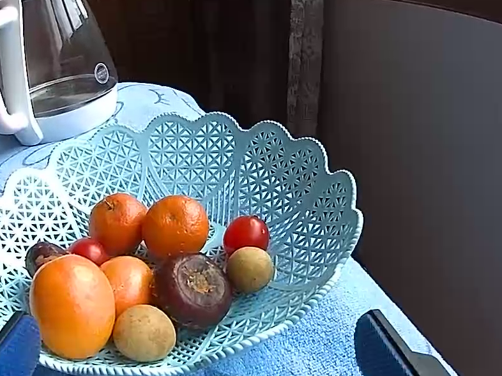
Does the small round yellow-brown fruit at x=142, y=332 have a width larger than 48mm?
Answer: no
Work out whether the kettle or the light blue lattice basket is the more distant one.
Answer: kettle
